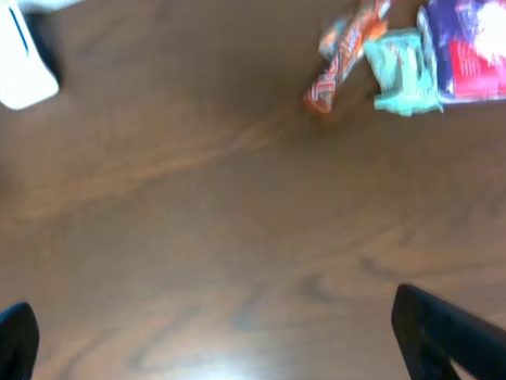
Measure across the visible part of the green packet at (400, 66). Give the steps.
True size ≈ 11.2 cm
Opposite edges: (394, 32), (410, 115)
Apparent size = √((410 - 394)² + (115 - 32)²) = 85 px
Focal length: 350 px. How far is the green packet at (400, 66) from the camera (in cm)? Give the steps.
Distance = focal length × true size / apparent size = 350 × 11.2 / 85 = 46.1 cm
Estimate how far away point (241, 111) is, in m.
0.498
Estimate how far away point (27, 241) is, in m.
0.500
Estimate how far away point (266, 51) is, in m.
0.514
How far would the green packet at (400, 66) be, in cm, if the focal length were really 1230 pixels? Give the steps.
Distance = focal length × true size / apparent size = 1230 × 11.2 / 85 = 162.1 cm
